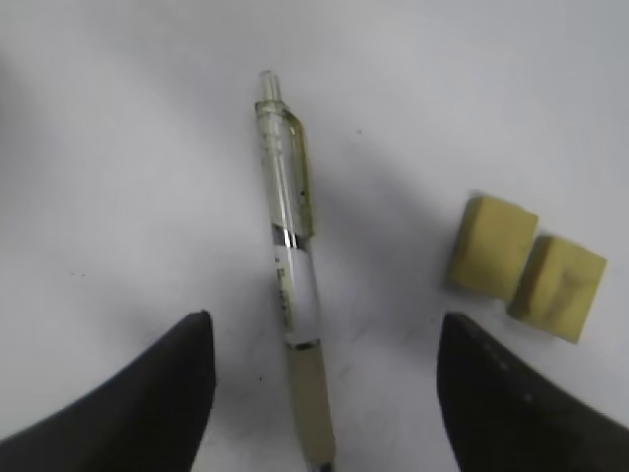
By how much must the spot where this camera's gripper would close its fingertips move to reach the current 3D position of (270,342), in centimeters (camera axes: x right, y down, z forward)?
(-1.8, 0.9, 5.3)

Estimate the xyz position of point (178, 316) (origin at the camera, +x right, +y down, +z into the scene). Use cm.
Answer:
(-4.8, 3.4, 17.0)

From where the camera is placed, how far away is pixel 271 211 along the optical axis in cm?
16.6

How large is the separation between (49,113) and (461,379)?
0.512ft

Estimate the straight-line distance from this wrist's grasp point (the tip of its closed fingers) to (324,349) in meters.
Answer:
0.056

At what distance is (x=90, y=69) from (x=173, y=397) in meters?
0.127

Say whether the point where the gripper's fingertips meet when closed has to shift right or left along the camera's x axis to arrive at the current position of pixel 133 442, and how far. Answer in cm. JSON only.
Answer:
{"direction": "left", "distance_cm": 3.0}

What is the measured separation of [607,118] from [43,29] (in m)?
0.208

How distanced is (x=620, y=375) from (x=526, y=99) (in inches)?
4.31

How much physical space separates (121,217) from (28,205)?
0.031 meters

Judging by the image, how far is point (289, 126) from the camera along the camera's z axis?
0.169m

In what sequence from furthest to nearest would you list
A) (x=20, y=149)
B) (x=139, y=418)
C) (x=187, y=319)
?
(x=20, y=149), (x=187, y=319), (x=139, y=418)

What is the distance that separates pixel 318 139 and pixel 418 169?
38 mm

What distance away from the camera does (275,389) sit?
172 millimetres

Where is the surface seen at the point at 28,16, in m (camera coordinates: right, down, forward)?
(-0.100, -0.070, 0.169)

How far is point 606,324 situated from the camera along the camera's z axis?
7.22 inches

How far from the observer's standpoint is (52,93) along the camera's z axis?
169 mm

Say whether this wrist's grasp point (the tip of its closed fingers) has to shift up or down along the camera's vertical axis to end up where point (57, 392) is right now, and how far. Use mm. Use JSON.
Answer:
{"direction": "down", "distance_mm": 24}

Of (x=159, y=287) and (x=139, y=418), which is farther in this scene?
(x=159, y=287)

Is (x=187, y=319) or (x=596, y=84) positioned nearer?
(x=187, y=319)

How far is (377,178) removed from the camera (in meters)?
0.178

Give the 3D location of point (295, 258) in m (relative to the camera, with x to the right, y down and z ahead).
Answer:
(-0.007, 0.014, 0.164)

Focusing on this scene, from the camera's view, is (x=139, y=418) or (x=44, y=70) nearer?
(x=139, y=418)

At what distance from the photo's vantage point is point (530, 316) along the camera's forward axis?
0.169 metres

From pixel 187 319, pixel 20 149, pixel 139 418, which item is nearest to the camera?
pixel 139 418

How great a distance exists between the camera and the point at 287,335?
16.6 cm

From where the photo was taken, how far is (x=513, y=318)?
0.178 m
